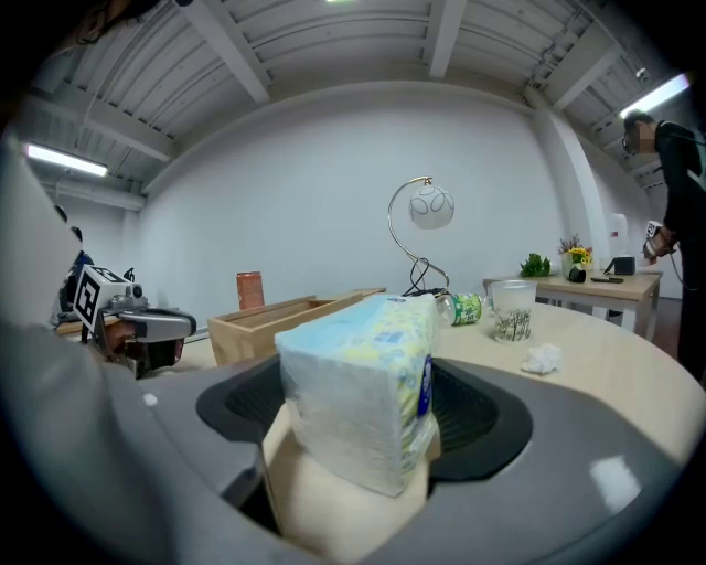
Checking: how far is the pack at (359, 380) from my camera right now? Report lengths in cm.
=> 5.9 cm.
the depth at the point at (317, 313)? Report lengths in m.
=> 0.193 m.
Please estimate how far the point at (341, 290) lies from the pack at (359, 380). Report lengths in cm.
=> 64.4 cm.
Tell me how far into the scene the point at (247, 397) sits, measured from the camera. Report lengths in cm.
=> 5.0 cm.
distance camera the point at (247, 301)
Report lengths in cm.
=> 33.7 cm.
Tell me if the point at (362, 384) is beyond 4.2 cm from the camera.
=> Yes.
